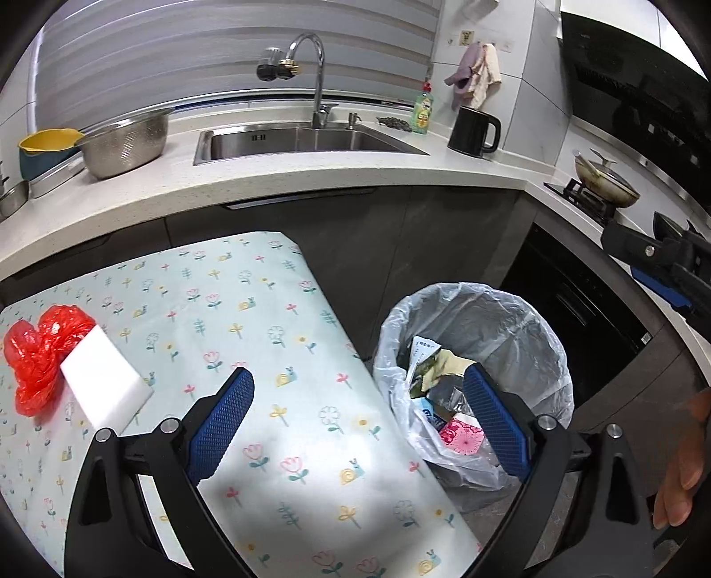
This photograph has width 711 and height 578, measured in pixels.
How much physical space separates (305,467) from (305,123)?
0.974 meters

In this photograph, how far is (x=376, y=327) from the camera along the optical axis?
90.2cm

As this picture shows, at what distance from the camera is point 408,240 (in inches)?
27.22

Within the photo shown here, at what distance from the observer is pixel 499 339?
0.367 metres

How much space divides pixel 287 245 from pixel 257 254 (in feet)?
0.154

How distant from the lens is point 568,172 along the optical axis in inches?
39.18

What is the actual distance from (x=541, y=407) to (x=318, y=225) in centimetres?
49.5

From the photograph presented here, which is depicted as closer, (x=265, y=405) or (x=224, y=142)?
(x=265, y=405)

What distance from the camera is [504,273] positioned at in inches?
38.06

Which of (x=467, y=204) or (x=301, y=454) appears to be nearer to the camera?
(x=301, y=454)

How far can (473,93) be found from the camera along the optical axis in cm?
76.2

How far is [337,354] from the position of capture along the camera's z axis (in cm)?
24.9

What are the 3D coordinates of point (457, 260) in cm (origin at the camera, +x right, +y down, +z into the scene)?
(34.1, -9.5, 87.9)

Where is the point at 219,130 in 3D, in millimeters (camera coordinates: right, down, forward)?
(-441, -509, 693)

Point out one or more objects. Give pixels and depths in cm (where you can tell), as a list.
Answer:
- crumpled red plastic bag (42,356)
- white sponge block (105,385)
- bench (267,338): 25.1 cm

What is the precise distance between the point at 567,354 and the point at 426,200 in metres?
0.764

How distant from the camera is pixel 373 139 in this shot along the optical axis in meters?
0.801

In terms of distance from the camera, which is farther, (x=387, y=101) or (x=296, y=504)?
(x=387, y=101)
